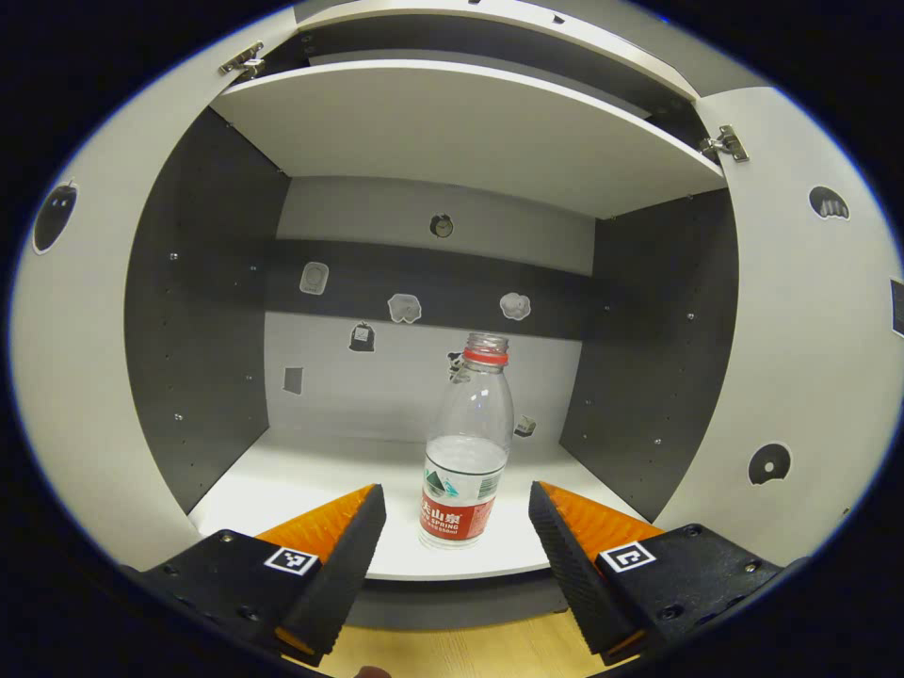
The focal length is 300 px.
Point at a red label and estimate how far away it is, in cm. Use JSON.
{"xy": [448, 521], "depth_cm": 19.9}
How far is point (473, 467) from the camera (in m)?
0.187
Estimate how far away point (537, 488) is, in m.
0.136
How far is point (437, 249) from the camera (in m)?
0.393
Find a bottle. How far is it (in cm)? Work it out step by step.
Location: (474, 420)
Edge pixels: (429, 434), (509, 449)
Span in pixels = sqrt((509 - 429)^2 + (449 - 434)^2) = 81 px
Actual span: about 5.7 cm
Depth = focal length * actual span / span in pixels = 300 * 5.7 / 81 = 21.1 cm
